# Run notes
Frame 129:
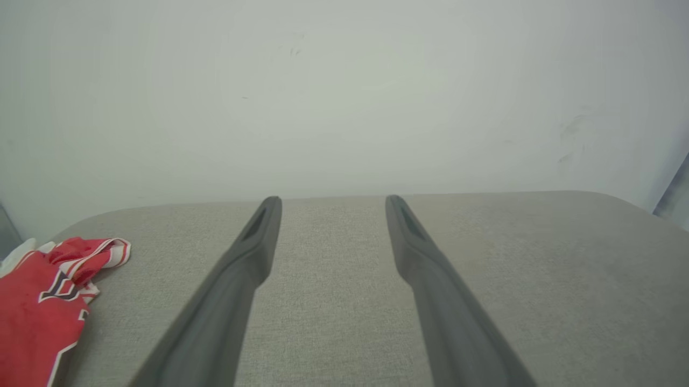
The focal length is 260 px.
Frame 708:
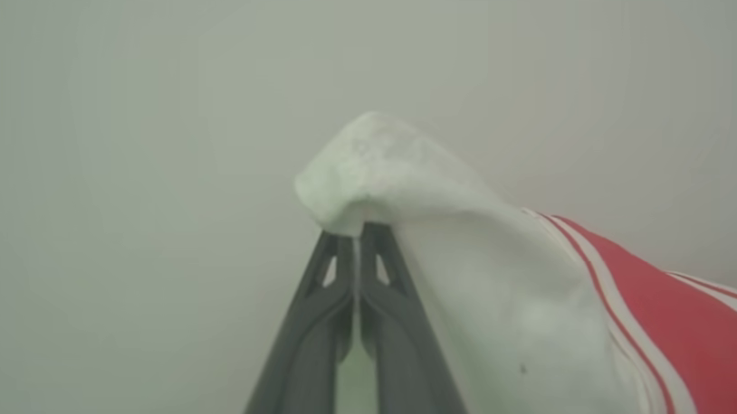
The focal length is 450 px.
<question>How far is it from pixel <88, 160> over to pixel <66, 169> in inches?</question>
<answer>0.6 in</answer>
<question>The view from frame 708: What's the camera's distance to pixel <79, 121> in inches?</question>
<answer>11.5 in</answer>
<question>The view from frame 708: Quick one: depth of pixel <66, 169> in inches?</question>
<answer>11.6 in</answer>
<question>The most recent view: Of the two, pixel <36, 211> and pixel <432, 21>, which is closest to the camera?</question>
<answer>Pixel <36, 211></answer>
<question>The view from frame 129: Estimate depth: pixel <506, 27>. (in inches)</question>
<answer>21.9 in</answer>
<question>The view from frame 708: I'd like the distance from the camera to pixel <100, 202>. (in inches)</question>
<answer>12.2 in</answer>
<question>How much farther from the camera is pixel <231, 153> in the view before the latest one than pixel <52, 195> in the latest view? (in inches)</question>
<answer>11.2 in</answer>
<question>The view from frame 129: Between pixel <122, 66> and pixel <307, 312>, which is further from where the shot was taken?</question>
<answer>Pixel <122, 66></answer>
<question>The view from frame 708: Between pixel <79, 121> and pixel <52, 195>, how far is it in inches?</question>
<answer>2.2 in</answer>
